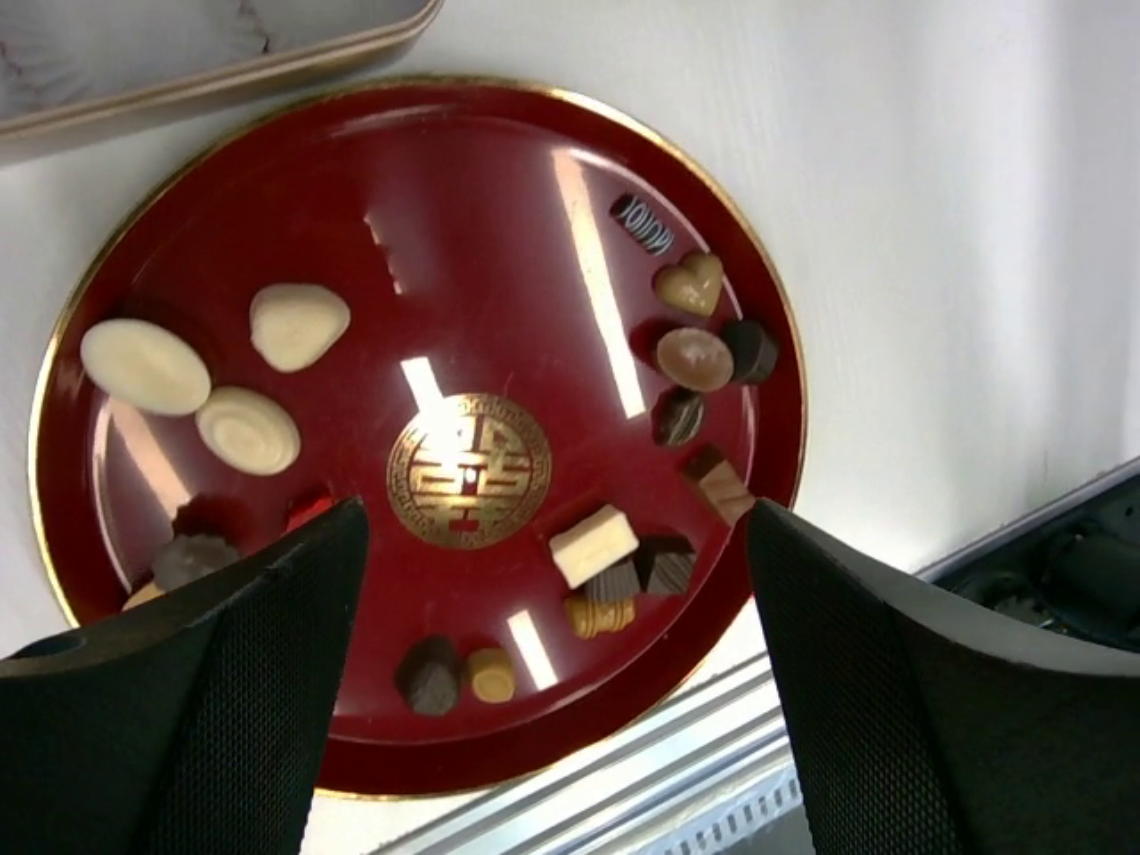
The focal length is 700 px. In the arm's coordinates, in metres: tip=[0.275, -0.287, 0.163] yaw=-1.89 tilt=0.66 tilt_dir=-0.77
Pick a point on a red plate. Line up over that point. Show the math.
Red plate: pixel (446, 203)
Where the gripper would land: (441, 378)
Error right in the image ≈ 0.004 m
Error up in the image ≈ 0.067 m
Image right, in the arm's axes = (cos(yaw), sin(yaw)) = (cos(-1.89), sin(-1.89)) = (-0.314, -0.949)
Image up, in the arm's axes = (-sin(yaw), cos(yaw)) = (0.949, -0.314)
Move = error right × image right + error up × image up = 0.004 × (-0.314, -0.949) + 0.067 × (0.949, -0.314) = (0.062, -0.025) m
Goal = tip + move = (0.275, -0.287) + (0.062, -0.025) = (0.337, -0.312) m
Distance to move = √(0.062² + (-0.025)²) = 0.067 m
Already lined up (within 0.02 m)? 0.067 ≥ 0.02, so no
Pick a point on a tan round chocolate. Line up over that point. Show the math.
Tan round chocolate: pixel (695, 357)
Where the gripper would land: (441, 378)
Error right in the image ≈ 0.104 m
Error up in the image ≈ 0.006 m
Image right, in the arm's axes = (cos(yaw), sin(yaw)) = (cos(-1.89), sin(-1.89)) = (-0.314, -0.949)
Image up, in the arm's axes = (-sin(yaw), cos(yaw)) = (0.949, -0.314)
Move = error right × image right + error up × image up = 0.104 × (-0.314, -0.949) + 0.006 × (0.949, -0.314) = (-0.027, -0.101) m
Goal = tip + move = (0.275, -0.287) + (-0.027, -0.101) = (0.248, -0.388) m
Distance to move = √((-0.027)² + (-0.101)²) = 0.105 m
Already lined up (within 0.02 m)? 0.105 ≥ 0.02, so no
